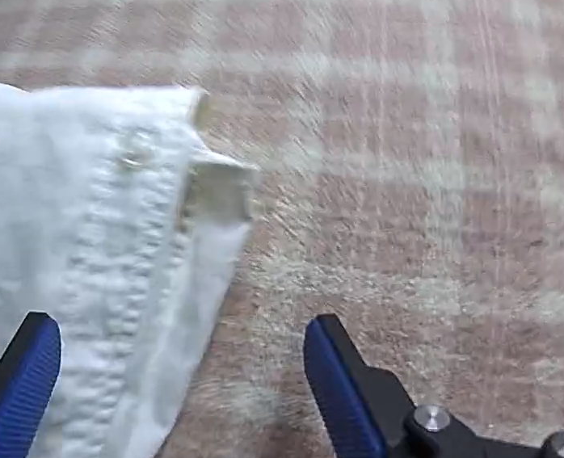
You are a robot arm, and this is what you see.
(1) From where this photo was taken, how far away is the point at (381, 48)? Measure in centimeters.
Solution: The depth is 18.7 cm.
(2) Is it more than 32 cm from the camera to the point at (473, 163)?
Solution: nope
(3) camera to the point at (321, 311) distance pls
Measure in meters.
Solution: Its depth is about 0.156 m.
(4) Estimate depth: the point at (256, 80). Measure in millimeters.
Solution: Roughly 190 mm from the viewpoint.
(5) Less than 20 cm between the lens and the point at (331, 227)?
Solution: yep
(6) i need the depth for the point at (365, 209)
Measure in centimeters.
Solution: That's 16.6 cm.
